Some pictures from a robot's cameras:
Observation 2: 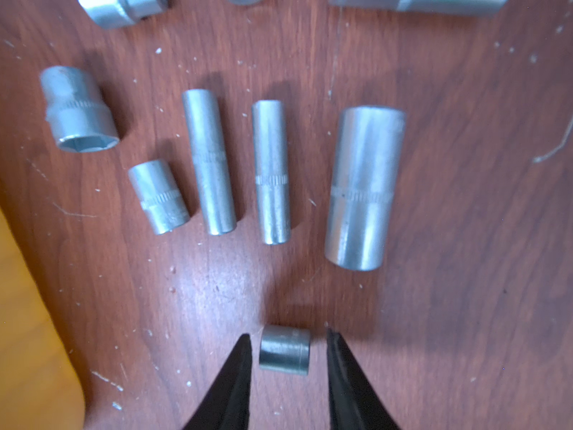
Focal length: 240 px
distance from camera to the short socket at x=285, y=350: 4 inches
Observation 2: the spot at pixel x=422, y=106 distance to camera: 3 inches
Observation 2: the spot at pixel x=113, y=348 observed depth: 5 inches
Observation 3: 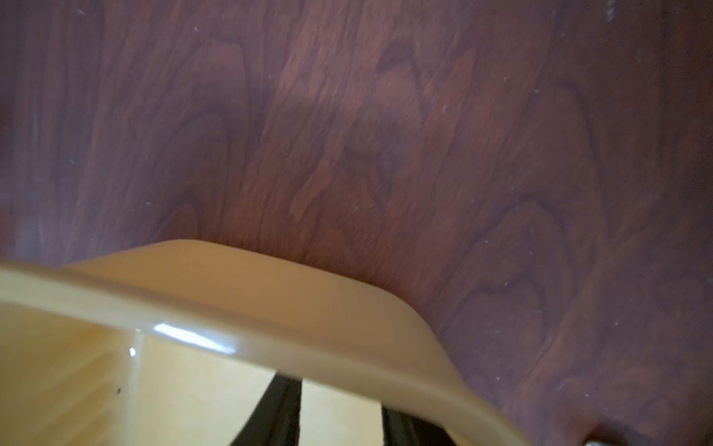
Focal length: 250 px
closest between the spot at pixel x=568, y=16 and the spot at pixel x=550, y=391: the spot at pixel x=568, y=16
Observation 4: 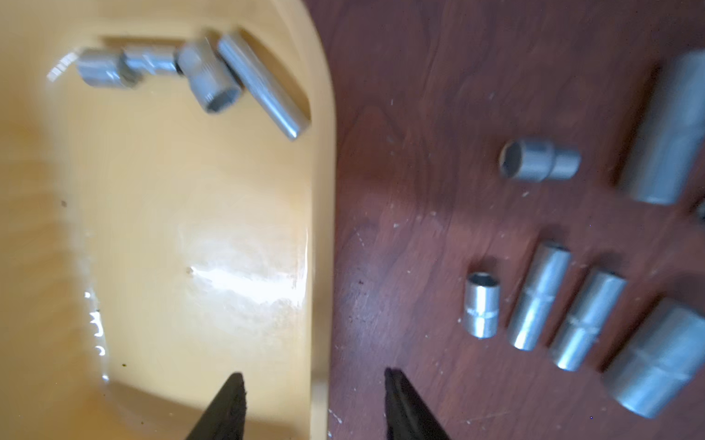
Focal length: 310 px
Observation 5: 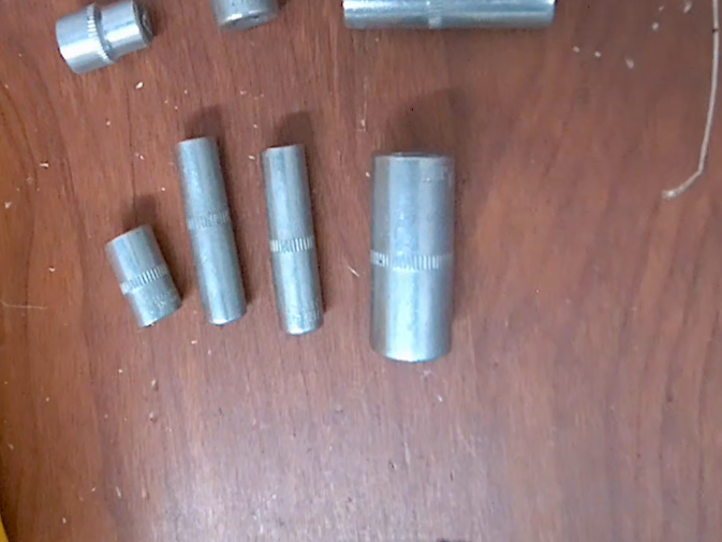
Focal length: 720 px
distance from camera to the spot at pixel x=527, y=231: 7 inches
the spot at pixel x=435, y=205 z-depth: 7 inches
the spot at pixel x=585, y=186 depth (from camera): 7 inches
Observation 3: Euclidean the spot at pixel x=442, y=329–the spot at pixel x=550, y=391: 2 inches
